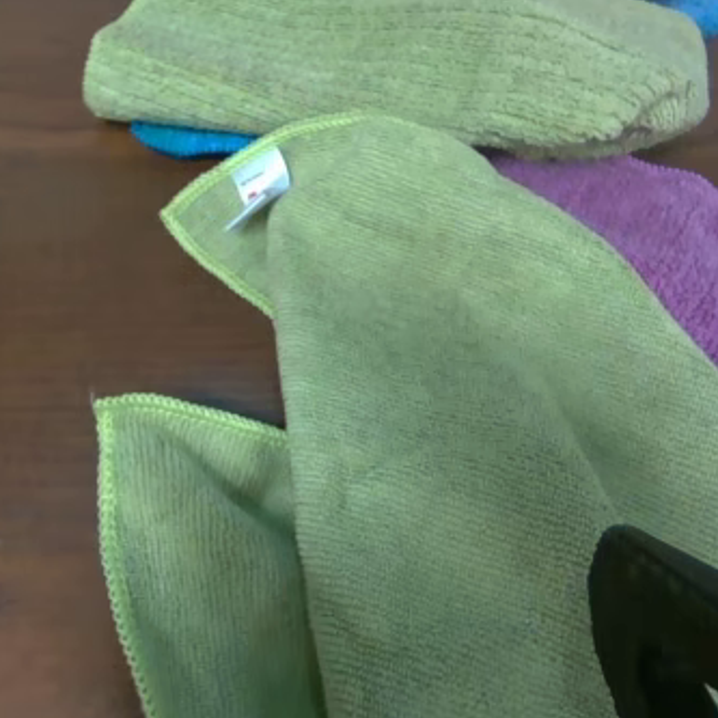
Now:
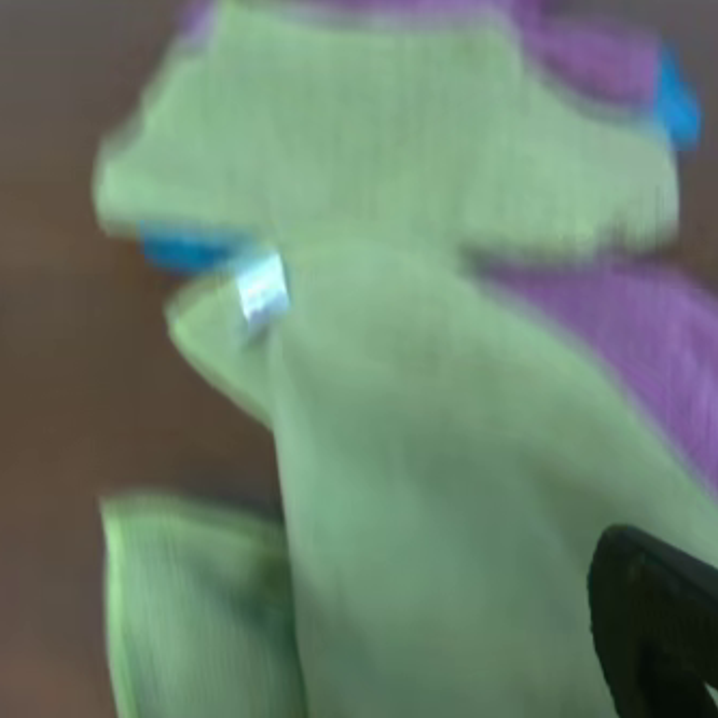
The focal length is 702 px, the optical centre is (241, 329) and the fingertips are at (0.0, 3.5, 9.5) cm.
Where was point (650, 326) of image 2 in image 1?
[671, 217]
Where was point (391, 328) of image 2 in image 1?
[398, 217]
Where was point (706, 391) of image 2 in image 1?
out of view
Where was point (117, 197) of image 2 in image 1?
[107, 91]
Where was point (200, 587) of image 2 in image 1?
[198, 491]
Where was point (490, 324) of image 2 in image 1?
[503, 211]
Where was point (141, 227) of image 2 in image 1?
[134, 125]
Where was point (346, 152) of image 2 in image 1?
[352, 39]
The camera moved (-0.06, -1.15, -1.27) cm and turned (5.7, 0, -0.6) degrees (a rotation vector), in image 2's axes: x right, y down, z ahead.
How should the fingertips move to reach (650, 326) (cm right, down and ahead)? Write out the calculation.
In image 1: (671, 217)
Lens distortion: small
Without the rotation = (671, 217) rotated by (-5.7, 0, 0.6) degrees = (667, 292)
Disparity in y = 292 - 326 = -34 px
Pixels from centre = 292 - 329 = -37 px
Depth = (focal length * move down - pixels from centre * move ahead) / disparity = (702 * (-1.15) - (-37) * (-1.27)) / (-34) = (-807.3 - 46.99) / (-34) = -854.29 / (-34) = 25.1 cm
Right of the camera = (x - centre x) * depth / focal length = (650 - 241) * 25.1 / 702 = 14.6 cm
Down from the camera = (y - centre y) * depth / focal length = (326 - 329) * 25.1 / 702 = -0.1 cm
Offset = (right, down, depth) - fingertips = (14.6, -0.1, 25.1) - (0.0, 3.5, 9.5) = (14.6, -3.6, 15.6) cm
Between the fingers? no
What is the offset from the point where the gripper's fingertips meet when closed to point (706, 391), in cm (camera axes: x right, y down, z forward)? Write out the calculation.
In image 1: out of view, so can't triangulate
Depth by eye: about 23.9 cm
Right of the camera: about 16.0 cm
Down from the camera: about 2.1 cm
Offset = (right, down, depth) - fingertips = (16.0, 2.1, 23.9) - (0.0, 3.5, 9.5) = (16.0, -1.4, 14.4) cm
Between the fingers? no
